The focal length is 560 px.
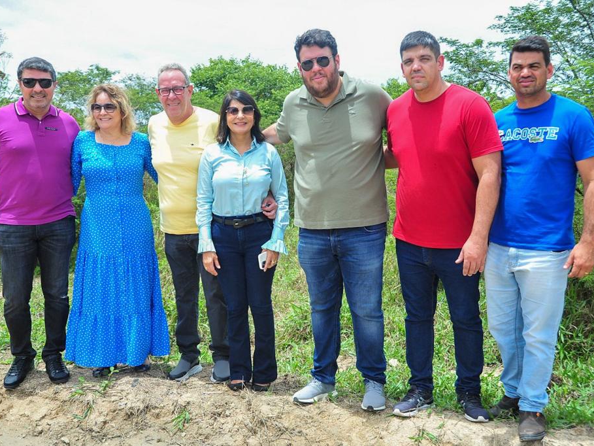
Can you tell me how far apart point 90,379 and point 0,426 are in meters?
0.63

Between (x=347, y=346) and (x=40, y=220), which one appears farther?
(x=347, y=346)

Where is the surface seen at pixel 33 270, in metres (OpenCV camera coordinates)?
(-1.84, 0.33, 3.91)

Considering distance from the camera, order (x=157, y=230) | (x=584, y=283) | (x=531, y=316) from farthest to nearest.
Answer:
(x=157, y=230) → (x=584, y=283) → (x=531, y=316)

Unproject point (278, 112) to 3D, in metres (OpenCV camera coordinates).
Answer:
(-0.48, -2.83, 14.37)

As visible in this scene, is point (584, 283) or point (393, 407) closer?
point (393, 407)

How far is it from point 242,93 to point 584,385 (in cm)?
311

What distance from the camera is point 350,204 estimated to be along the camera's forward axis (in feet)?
11.0

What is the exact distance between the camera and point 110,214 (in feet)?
12.7

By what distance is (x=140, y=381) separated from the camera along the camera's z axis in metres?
3.97

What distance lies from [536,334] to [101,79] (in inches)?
577

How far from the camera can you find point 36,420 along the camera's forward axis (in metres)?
3.76

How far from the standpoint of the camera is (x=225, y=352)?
3998 mm

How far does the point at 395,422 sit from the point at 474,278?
99 cm

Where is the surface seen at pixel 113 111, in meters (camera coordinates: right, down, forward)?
(-1.25, -0.76, 3.81)

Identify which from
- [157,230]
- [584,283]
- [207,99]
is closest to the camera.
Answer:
[584,283]

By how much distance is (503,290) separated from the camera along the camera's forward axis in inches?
124

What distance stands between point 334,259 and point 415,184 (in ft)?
2.33

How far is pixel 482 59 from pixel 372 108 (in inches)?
280

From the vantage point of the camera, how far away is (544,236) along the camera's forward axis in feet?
9.71

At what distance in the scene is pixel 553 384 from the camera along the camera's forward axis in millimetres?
4054

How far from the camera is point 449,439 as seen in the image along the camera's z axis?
3194 millimetres

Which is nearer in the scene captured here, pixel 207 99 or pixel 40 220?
pixel 40 220
